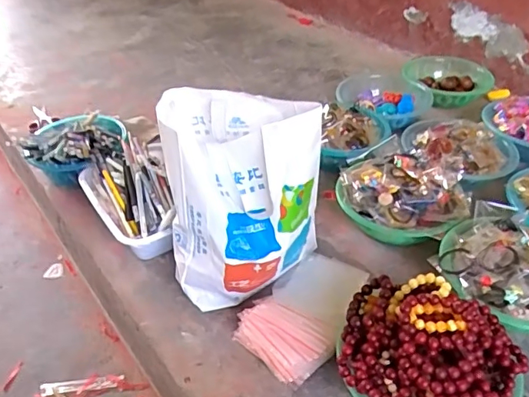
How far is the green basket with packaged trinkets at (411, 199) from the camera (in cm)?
93.3
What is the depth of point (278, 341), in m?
0.700
